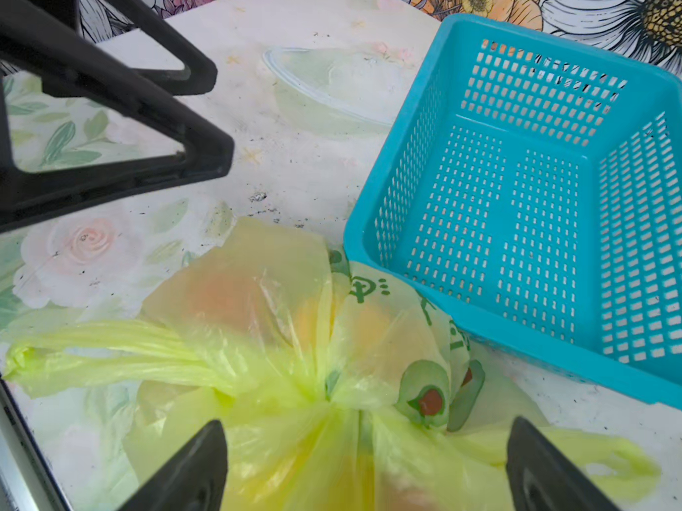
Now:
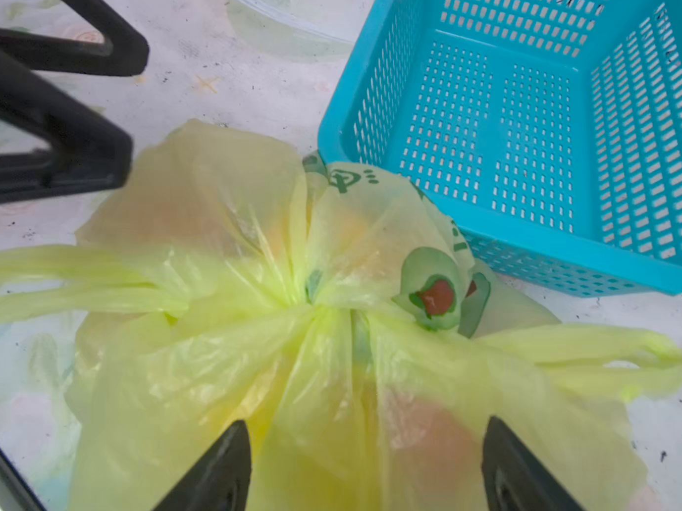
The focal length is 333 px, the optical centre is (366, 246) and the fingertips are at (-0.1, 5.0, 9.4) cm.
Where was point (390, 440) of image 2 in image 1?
out of view
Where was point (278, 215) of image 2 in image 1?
[308, 314]
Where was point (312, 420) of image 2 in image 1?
[322, 498]
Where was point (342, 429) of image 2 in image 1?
[346, 508]
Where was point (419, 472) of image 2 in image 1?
out of view
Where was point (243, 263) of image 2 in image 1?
[279, 358]
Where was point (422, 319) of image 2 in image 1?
[416, 419]
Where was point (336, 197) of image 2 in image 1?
[354, 306]
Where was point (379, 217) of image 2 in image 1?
[387, 328]
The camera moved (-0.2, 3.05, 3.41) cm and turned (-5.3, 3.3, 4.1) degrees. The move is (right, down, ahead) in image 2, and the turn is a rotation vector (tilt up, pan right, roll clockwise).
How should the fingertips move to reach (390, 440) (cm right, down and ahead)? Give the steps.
In image 1: out of view, so can't triangulate
Depth ~ 9.7 cm
Right of the camera ~ 0.7 cm
Down from the camera ~ 5.2 cm
From the fingertips = (right, down, depth) - fingertips = (0.7, 5.2, 9.7) - (-0.1, 5.0, 9.4) = (0.8, 0.2, 0.3) cm
Would closing now pinch that exact spot? yes
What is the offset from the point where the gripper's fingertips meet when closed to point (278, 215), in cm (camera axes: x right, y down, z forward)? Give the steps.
In image 1: (308, 314)
Lens distortion: small, but non-square pixels can throw off triangulation
Depth ~ 12.5 cm
Right of the camera = (x - centre x) * depth / focal length = (278 - 366) * 12.5 / 333 = -3.3 cm
Down from the camera = (y - centre y) * depth / focal length = (215 - 246) * 12.5 / 333 = -1.2 cm
From the fingertips = (right, down, depth) - fingertips = (-3.3, -1.2, 12.5) - (-0.1, 5.0, 9.4) = (-3.2, -6.2, 3.1) cm
Would closing now pinch that exact spot? no
